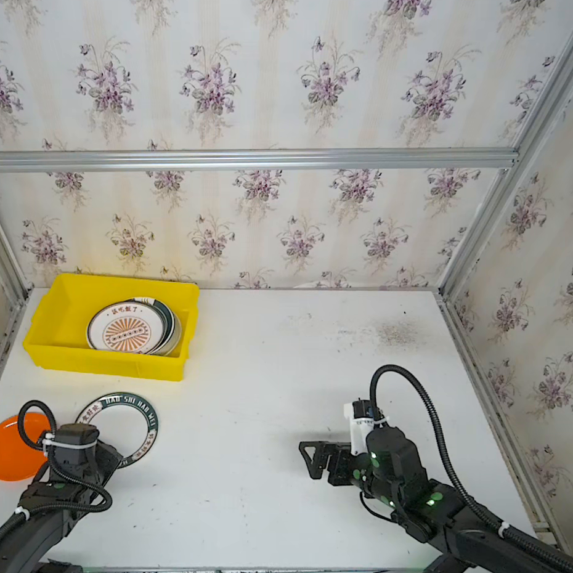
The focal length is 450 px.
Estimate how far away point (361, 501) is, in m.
0.753
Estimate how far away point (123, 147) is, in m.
1.016
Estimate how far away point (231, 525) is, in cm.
84.1
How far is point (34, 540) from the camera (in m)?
0.534
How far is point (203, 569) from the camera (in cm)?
80.3
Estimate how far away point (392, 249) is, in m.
1.218
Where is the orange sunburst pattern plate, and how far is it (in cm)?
(129, 327), 108.0 cm
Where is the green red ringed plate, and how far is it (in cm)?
(170, 339), 106.7 cm
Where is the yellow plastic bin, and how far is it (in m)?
(62, 316), 1.167 m
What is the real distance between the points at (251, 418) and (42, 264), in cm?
70.1
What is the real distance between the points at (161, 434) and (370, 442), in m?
0.469
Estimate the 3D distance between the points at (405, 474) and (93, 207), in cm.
91.8
